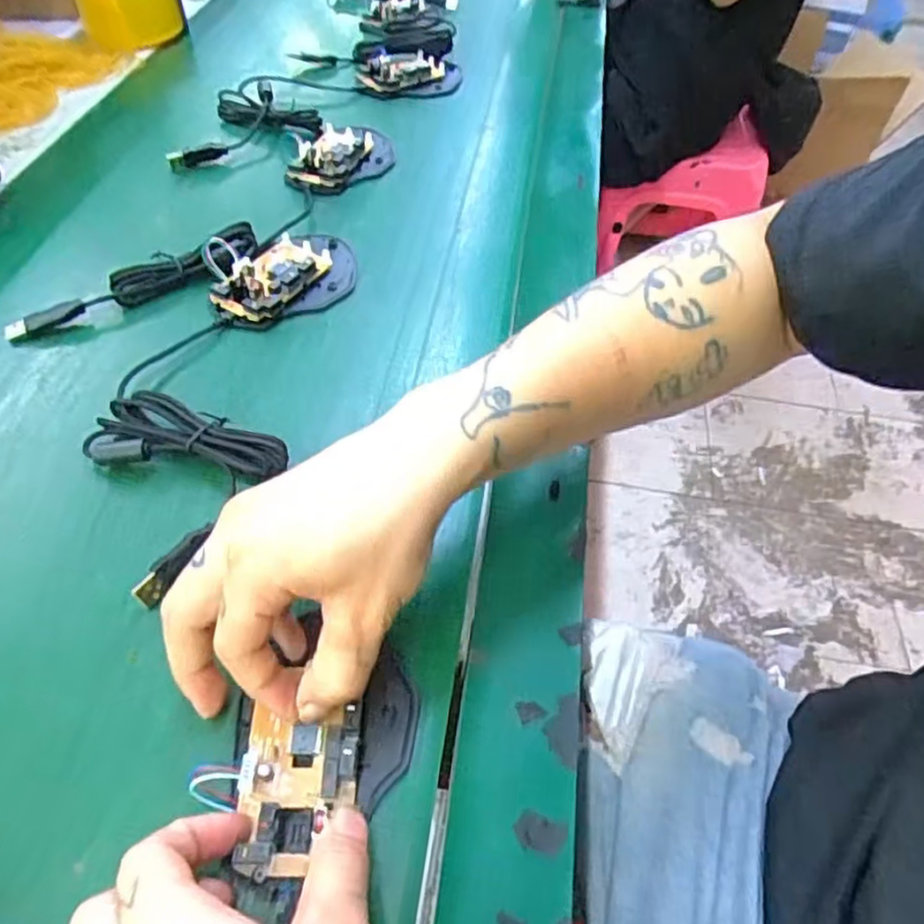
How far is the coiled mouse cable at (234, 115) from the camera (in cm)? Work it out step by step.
Edge pixels: (166, 156), (319, 113)
Real size ≈ 13.8 cm
Apparent size = √((319 − 166)² + (156 − 113)²) = 159 px
Focal length ≈ 700 px
Depth = focal length × real size ÷ apparent size = 700 × 13.8 ÷ 159 = 60.8 cm
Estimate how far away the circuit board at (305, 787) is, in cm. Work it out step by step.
Edge pixels: (267, 709), (255, 882)
Real size ≈ 6.7 cm
Apparent size = √((267 − 255)² + (882 − 709)²) = 173 px
Depth = focal length × real size ÷ apparent size = 700 × 6.7 ÷ 173 = 27.1 cm
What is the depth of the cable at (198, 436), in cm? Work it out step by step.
Edge pixels: (87, 436), (288, 459)
Real size ≈ 11.0 cm
Apparent size = √((288 − 87)² + (459 − 436)²) = 202 px
Depth = focal length × real size ÷ apparent size = 700 × 11.0 ÷ 202 = 38.1 cm
